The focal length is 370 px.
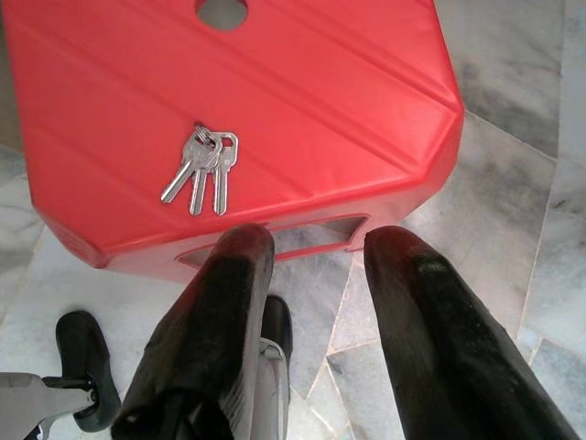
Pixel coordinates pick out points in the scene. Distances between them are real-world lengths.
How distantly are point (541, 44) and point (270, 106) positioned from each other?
2.448 feet

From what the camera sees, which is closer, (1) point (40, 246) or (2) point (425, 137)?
(2) point (425, 137)

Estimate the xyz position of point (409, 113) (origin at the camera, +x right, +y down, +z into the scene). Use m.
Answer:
(0.071, -0.060, 0.217)

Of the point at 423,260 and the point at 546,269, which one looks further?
the point at 546,269

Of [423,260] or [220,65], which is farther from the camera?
[220,65]

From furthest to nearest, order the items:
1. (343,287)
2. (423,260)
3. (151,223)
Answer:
1. (343,287)
2. (151,223)
3. (423,260)

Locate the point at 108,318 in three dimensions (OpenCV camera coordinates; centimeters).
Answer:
(-30.5, 17.6, 62.0)

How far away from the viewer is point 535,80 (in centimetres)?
69.3

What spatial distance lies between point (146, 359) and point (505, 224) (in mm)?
720

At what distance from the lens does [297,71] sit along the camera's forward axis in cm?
21.8

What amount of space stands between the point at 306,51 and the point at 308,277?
461 millimetres

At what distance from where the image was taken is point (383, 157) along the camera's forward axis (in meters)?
0.21

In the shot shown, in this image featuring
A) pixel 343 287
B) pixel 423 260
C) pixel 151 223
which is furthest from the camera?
pixel 343 287

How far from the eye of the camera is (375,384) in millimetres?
610

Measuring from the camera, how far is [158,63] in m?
0.22

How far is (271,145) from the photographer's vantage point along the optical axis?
0.21 metres

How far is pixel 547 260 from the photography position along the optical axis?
2.119ft

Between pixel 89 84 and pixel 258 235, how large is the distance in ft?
0.59

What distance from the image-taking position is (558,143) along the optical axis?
0.68 meters

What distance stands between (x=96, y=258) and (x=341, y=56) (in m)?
0.19

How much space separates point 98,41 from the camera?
220mm

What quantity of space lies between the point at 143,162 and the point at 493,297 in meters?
0.64

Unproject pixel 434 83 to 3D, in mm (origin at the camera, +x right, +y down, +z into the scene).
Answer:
(87, -78, 220)
